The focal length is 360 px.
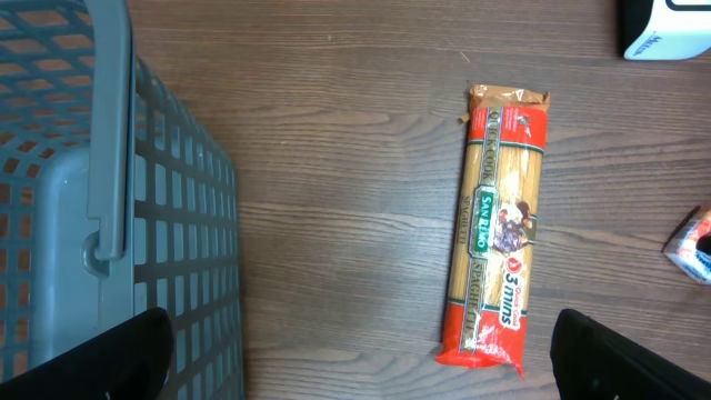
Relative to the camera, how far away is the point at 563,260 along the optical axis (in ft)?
1.357

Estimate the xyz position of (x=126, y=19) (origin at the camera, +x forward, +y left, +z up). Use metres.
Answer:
(0.175, 0.114, 0.089)

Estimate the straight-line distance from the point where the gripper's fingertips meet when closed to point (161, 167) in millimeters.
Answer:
202

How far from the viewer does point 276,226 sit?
0.437 m

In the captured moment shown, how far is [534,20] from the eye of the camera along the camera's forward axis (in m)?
0.451

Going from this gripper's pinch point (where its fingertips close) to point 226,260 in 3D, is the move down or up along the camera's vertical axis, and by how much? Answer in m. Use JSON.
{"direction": "down", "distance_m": 0.027}

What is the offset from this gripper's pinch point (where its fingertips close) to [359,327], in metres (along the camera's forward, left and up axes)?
(0.322, -0.003, -0.112)

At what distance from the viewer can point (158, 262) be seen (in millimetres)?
222

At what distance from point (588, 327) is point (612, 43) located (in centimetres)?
50.1

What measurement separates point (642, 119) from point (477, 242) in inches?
10.21

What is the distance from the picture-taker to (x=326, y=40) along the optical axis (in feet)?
1.517

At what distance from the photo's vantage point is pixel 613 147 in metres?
0.426

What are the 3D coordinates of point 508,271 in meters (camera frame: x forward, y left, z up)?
(0.380, -0.159, -0.074)

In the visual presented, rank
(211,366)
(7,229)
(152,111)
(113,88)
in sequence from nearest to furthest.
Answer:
(113,88) → (152,111) → (211,366) → (7,229)

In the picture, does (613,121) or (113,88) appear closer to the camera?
(113,88)

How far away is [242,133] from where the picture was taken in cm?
45.3

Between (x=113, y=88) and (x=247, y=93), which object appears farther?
(x=247, y=93)

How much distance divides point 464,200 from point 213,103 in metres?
0.334

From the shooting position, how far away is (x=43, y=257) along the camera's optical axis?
42.6cm

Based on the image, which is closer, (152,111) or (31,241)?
(152,111)

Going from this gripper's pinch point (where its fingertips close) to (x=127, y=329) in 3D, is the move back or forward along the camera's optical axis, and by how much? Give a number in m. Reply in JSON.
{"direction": "back", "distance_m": 0.017}

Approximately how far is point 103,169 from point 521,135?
0.385m

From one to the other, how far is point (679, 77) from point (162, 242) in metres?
0.580

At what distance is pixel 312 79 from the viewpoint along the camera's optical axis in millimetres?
457

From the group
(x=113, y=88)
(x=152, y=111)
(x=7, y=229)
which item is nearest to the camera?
(x=113, y=88)

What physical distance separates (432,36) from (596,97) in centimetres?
21.3

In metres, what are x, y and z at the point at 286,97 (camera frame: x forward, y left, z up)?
(0.456, 0.091, 0.132)
